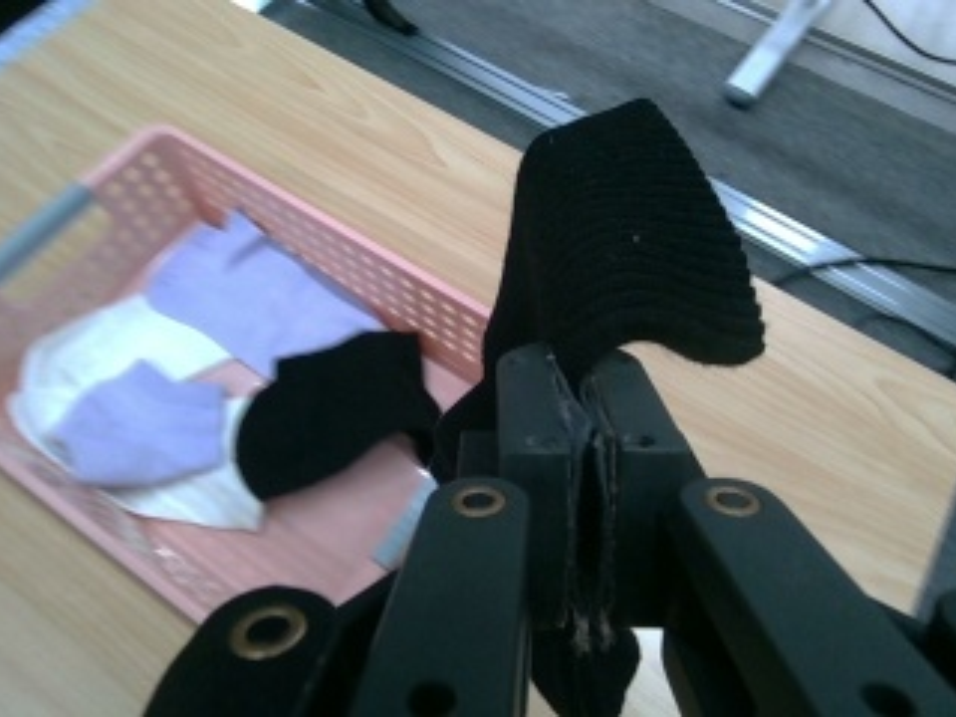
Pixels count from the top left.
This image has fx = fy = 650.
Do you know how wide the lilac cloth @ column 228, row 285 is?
Approx. 7.7 cm.

